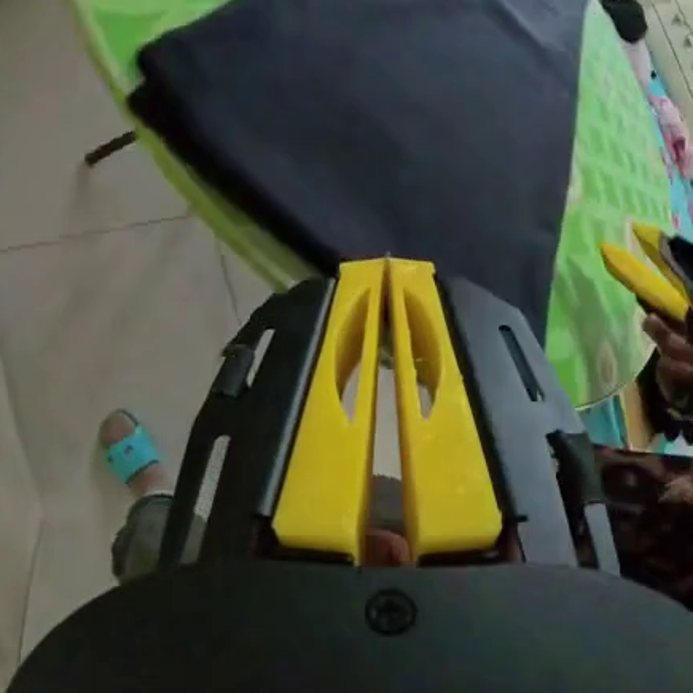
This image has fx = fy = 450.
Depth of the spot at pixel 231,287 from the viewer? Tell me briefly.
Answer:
From where the picture was taken, the spot at pixel 231,287 is about 111.3 centimetres away.
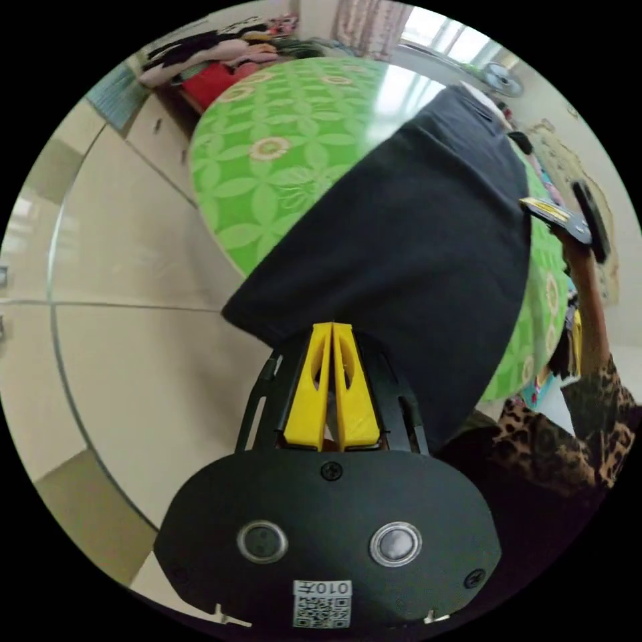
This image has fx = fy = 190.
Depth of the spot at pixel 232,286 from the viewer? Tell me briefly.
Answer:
From where the picture was taken, the spot at pixel 232,286 is about 96.7 centimetres away.
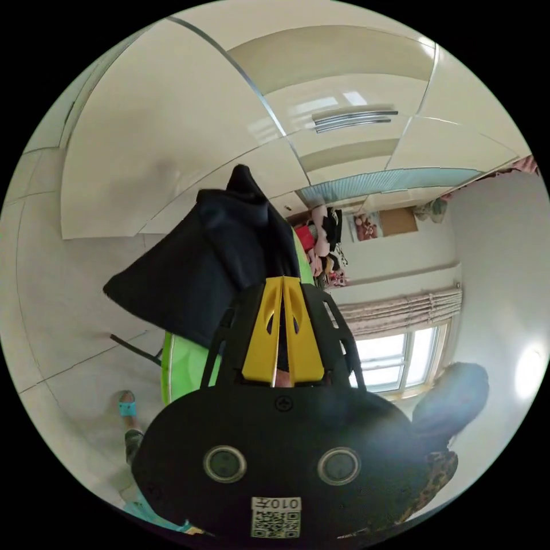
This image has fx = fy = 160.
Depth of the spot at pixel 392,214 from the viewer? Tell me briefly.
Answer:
From where the picture was taken, the spot at pixel 392,214 is about 187.4 centimetres away.
